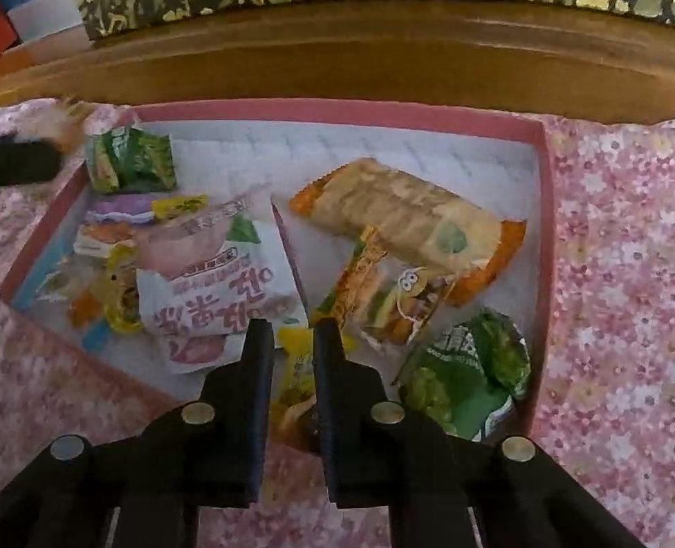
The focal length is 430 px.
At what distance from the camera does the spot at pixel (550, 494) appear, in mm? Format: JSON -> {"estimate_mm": 58}
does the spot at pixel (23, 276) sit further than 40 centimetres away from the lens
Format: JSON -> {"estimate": false}
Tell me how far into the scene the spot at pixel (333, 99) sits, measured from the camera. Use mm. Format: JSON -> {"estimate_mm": 238}
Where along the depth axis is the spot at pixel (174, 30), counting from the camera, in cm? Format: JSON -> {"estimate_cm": 24.5}
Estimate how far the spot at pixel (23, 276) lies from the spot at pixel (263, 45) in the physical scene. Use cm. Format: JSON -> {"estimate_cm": 20.9}
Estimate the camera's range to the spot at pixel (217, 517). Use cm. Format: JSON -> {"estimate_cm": 14.7}
